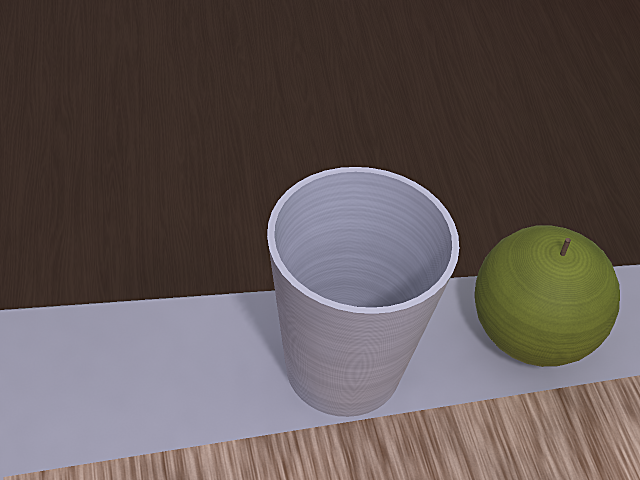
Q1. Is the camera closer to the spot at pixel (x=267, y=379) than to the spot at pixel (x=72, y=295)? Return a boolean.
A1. True

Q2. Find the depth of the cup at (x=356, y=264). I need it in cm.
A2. 49.3 centimeters

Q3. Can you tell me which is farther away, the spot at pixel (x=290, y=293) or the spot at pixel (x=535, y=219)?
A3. The spot at pixel (x=535, y=219)

